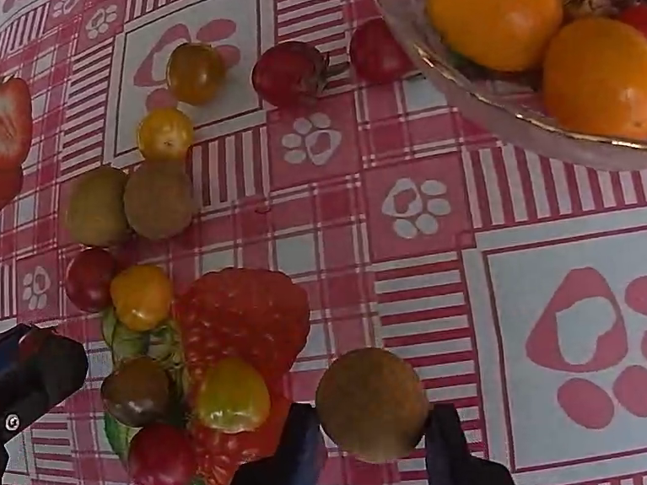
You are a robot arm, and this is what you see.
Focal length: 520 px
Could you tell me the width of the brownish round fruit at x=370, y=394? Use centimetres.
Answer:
Probably around 2.5cm.
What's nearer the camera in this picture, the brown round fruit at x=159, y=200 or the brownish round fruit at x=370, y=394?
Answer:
It's the brownish round fruit.
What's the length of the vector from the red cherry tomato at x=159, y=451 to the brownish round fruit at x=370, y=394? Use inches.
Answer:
About 3.0in apart.
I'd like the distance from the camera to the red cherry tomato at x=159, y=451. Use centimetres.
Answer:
Roughly 14.2cm from the viewpoint.
